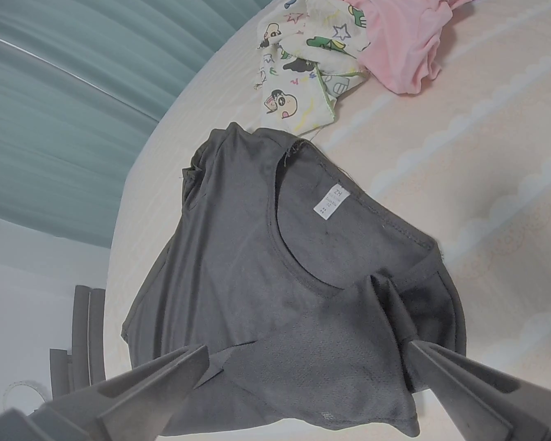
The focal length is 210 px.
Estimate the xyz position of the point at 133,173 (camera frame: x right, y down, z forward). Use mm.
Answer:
(-845, -289, 1154)

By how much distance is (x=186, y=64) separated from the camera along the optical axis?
1.197 m

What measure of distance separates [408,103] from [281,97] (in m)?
0.139

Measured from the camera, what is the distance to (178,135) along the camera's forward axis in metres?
0.642

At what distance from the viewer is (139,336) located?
15.35 inches

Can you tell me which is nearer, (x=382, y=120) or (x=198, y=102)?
(x=382, y=120)

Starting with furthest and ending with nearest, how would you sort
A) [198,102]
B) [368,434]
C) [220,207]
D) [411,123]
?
[198,102] > [220,207] > [411,123] > [368,434]

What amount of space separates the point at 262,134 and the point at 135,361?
52.1cm

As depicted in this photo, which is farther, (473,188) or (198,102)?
(198,102)

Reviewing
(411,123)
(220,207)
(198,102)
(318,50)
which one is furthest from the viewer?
(198,102)

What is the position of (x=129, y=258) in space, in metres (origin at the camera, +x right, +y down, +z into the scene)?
(-0.470, 0.111, 0.612)

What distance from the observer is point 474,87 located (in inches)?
5.03

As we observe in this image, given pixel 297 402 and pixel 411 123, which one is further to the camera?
pixel 411 123

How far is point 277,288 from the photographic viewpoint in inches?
7.48

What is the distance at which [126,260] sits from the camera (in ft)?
2.095

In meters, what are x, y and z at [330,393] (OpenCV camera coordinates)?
(0.030, 0.100, 0.098)

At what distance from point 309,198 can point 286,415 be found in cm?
18.7

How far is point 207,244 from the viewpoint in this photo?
29.0cm

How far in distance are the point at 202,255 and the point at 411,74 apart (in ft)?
1.047

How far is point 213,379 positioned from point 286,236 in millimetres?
180

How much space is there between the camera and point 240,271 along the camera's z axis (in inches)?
9.01

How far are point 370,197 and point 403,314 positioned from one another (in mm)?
98

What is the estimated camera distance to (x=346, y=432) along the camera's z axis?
107 mm
